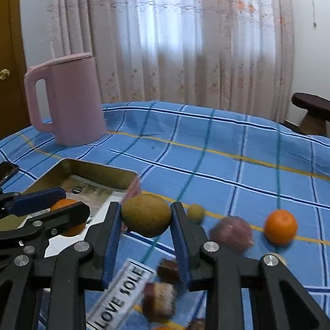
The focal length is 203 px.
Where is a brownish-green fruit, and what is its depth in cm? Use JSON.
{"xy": [147, 214], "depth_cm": 10.4}
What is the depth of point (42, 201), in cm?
16.4
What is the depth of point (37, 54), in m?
0.86
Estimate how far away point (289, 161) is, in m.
0.32
